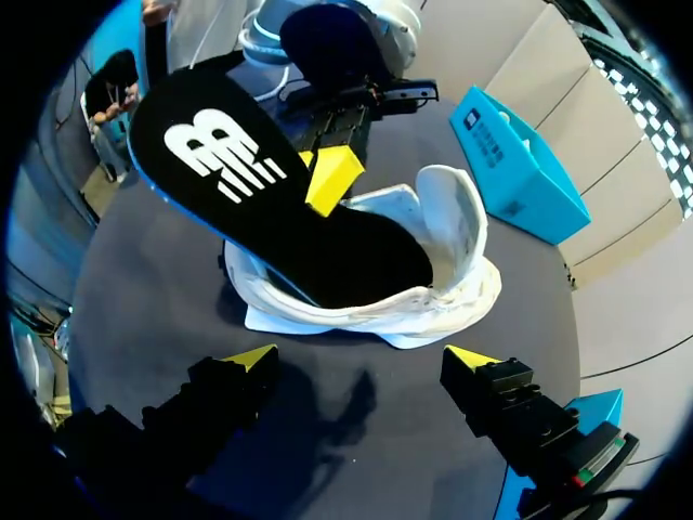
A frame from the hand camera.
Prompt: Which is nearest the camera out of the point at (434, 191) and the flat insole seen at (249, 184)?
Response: the flat insole seen at (249, 184)

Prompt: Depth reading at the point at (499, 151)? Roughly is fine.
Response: 345 mm

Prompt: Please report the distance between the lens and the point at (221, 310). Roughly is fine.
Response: 188 mm

